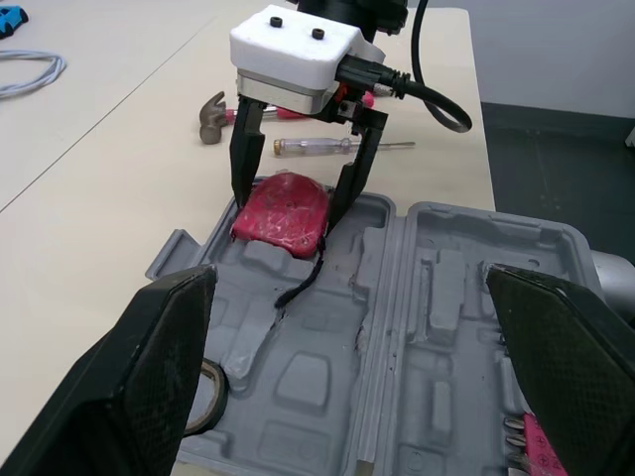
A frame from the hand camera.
The photo places the point at (289, 140) at a depth of 14.0 inches.
Looking at the screwdriver @ (318, 147) and the point at (394, 303), what sits nearer the lens is the point at (394, 303).
The distance from the screwdriver @ (318, 147) to the point at (237, 455) is 10.1 inches.
